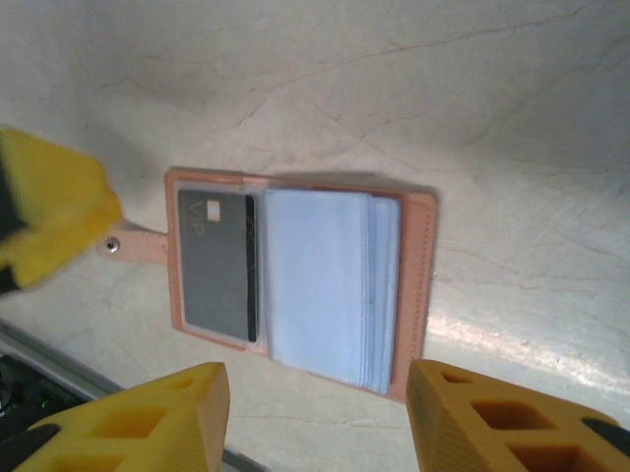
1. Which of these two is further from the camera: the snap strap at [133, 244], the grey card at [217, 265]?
The snap strap, I'd say.
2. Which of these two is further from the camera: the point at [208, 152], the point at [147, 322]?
The point at [147, 322], I'd say.
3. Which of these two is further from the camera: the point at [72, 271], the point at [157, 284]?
The point at [72, 271], I'd say.
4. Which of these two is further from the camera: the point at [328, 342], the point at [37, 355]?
The point at [37, 355], I'd say.
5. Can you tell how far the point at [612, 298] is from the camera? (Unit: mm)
About 144mm from the camera.
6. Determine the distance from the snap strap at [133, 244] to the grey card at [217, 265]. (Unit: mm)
That's roughly 80mm.
